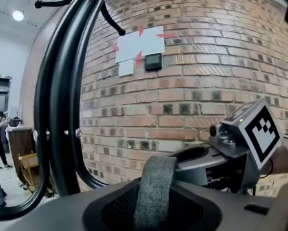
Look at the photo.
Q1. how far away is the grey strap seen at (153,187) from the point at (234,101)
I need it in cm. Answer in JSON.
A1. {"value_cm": 48.8}

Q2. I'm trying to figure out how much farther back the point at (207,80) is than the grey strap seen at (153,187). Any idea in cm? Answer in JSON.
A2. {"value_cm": 31.2}

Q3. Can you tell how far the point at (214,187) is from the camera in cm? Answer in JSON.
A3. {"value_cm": 8.5}

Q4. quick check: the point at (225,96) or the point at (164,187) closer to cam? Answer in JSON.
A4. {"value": "point at (164,187)"}

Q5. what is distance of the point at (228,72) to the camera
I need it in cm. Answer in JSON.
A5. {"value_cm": 35.3}

